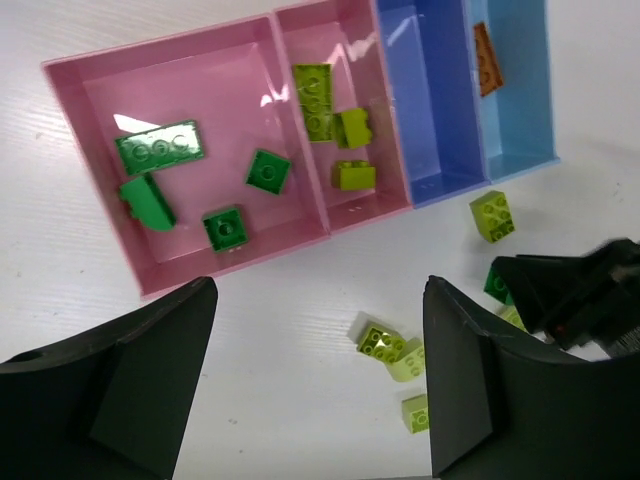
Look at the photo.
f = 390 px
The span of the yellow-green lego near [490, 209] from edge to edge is 3.6 centimeters.
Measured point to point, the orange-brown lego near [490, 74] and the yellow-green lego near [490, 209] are 13.3 centimeters apart.
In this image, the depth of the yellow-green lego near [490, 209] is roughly 41.1 centimeters.
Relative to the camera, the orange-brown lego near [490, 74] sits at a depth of 37.5 centimeters.
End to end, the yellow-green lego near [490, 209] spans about 5.1 centimeters.
